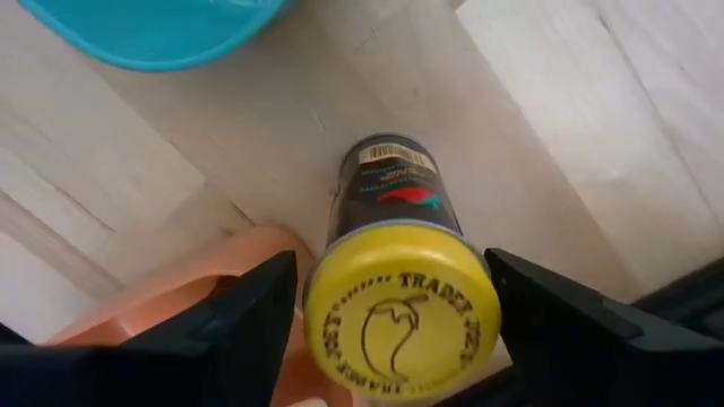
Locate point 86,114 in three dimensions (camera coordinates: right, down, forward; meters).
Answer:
(-0.138, -0.045, 0.184)

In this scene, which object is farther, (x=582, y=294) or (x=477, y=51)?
(x=477, y=51)

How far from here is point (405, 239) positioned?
0.08 m

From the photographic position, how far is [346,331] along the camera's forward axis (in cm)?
8.6

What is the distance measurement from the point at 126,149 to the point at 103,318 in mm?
85

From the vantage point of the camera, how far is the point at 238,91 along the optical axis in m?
0.17

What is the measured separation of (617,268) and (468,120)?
12.0 centimetres

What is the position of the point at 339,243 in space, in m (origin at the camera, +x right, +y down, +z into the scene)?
(-0.005, 0.010, 0.089)

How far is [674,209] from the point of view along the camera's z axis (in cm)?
18.4

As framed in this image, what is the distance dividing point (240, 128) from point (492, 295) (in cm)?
14.4

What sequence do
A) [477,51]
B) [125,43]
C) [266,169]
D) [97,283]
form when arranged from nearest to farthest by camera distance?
[125,43], [477,51], [266,169], [97,283]

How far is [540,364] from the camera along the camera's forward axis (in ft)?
0.26

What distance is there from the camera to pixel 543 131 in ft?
0.56

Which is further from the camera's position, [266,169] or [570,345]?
[266,169]

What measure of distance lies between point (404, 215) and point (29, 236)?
9.55 inches

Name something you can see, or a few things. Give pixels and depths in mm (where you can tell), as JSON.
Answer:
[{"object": "yellow-lidded jar", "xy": [395, 282], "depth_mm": 81}, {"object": "orange tray", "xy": [148, 305]}]

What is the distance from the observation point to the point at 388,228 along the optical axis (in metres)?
0.09

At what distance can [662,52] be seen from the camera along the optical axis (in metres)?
0.16
